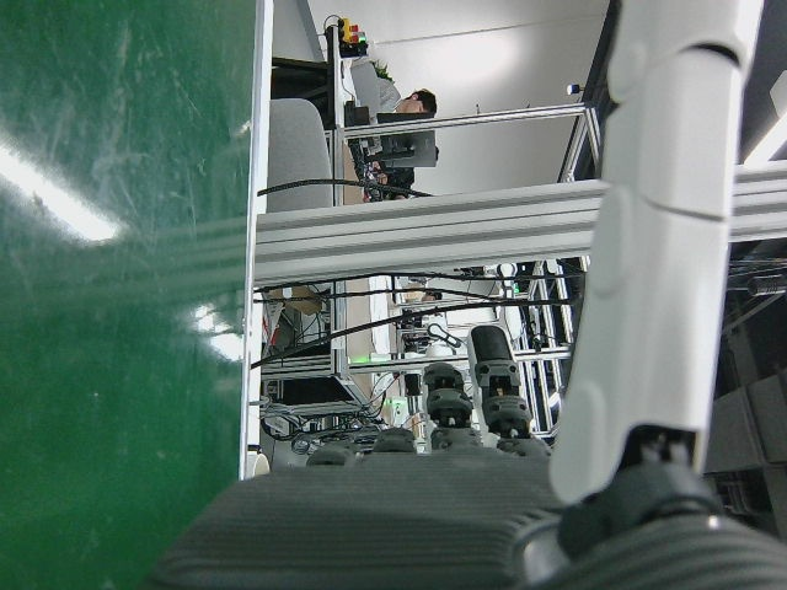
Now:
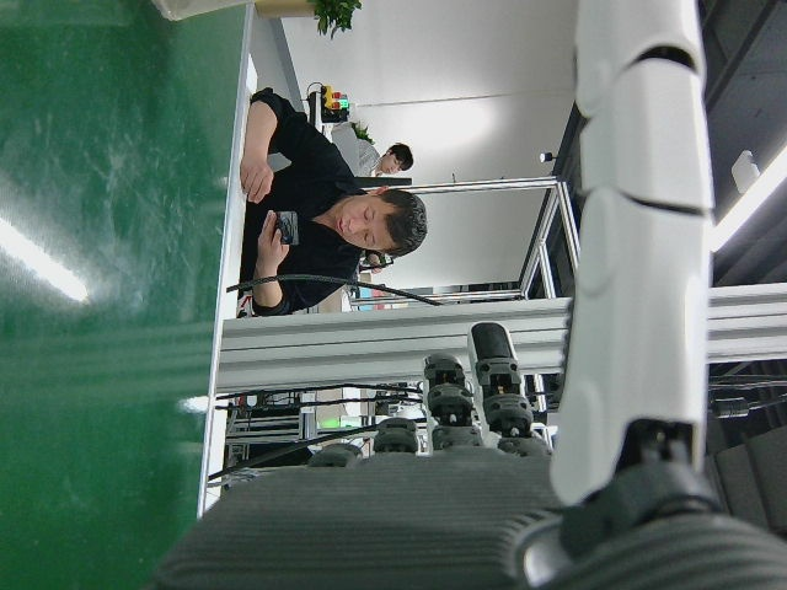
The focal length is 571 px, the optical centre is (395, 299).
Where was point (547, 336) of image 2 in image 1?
[578, 217]
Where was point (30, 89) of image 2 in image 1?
out of view
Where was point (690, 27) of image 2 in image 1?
moved
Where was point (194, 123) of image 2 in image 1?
out of view
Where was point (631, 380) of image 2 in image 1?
on the gripper
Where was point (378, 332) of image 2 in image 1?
[405, 220]
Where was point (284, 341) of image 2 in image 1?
[312, 232]
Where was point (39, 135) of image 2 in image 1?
out of view
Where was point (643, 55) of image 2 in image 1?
moved
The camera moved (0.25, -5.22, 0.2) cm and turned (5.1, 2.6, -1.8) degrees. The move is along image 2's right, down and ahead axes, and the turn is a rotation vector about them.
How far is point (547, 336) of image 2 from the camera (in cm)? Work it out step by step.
Same point in image 1: (578, 217)
Lens distortion: small
With the camera's turn undone = (578, 217) rotated by (-5.1, -2.6, 1.8) degrees = (550, 274)
Disparity in y = 274 - 336 = -62 px
Pixels from centre = 274 - 299 = -25 px
Depth = (focal length · move down - pixels from centre · move ahead) / disparity = (571 · (-5.22) - (-25) · 0.2) / (-62) = (-2980.62 - (-5)) / (-62) = -2975.62 / (-62) = 48.0 cm
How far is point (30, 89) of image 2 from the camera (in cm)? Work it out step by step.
Same point in image 1: out of view, so can't triangulate
Estimated depth ≈ 16.3 cm
